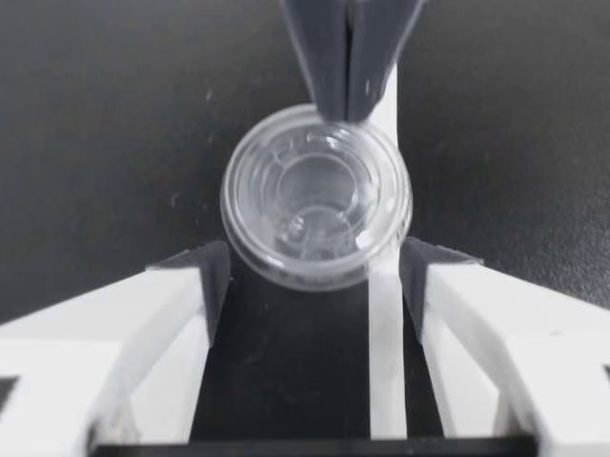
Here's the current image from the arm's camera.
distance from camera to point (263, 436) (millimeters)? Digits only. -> 149
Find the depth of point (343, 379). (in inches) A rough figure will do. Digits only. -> 6
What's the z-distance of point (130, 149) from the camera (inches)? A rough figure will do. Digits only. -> 7
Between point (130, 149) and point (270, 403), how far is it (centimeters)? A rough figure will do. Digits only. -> 8
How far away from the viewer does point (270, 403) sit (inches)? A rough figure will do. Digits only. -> 6
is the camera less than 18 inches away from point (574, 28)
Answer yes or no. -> yes
